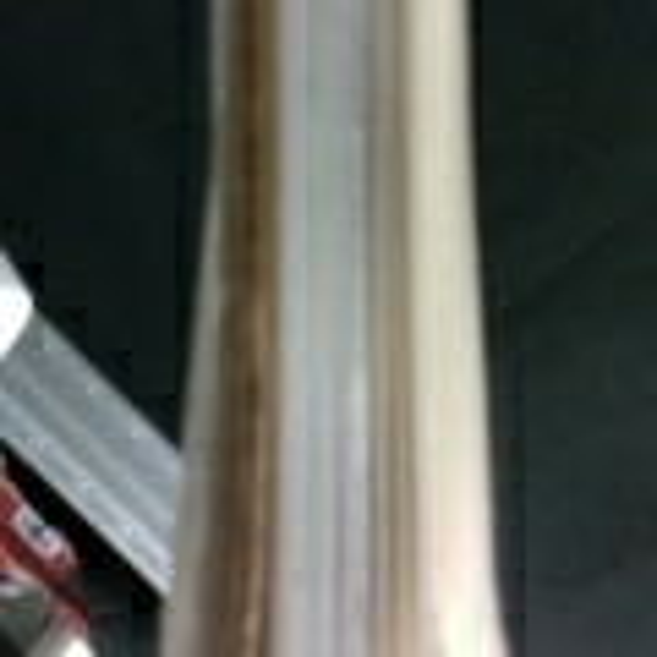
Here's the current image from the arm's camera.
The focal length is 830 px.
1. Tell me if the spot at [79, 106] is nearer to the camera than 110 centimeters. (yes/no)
yes
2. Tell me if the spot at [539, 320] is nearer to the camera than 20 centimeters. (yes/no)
no
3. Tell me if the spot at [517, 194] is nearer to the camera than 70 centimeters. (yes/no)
yes
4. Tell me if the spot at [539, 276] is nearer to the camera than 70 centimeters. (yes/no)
yes
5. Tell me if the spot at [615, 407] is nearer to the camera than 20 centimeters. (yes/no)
no
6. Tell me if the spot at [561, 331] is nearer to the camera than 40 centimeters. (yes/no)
no
